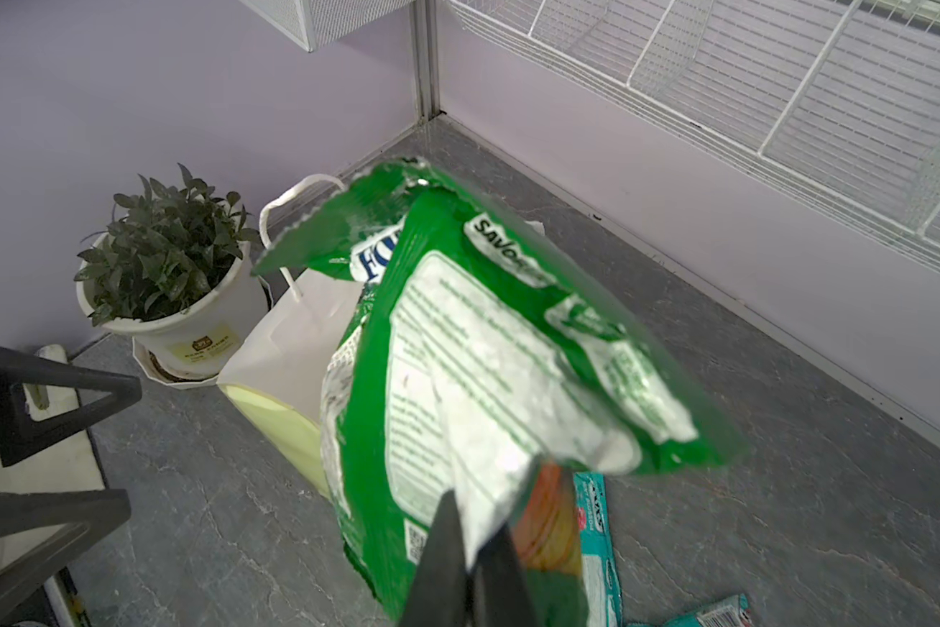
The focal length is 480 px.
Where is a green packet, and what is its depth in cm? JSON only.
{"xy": [493, 367], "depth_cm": 8.0}
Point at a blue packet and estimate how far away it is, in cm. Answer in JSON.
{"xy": [598, 559], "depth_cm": 44.7}
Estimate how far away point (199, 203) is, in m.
0.524
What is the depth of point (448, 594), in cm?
6.4
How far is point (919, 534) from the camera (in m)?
0.482
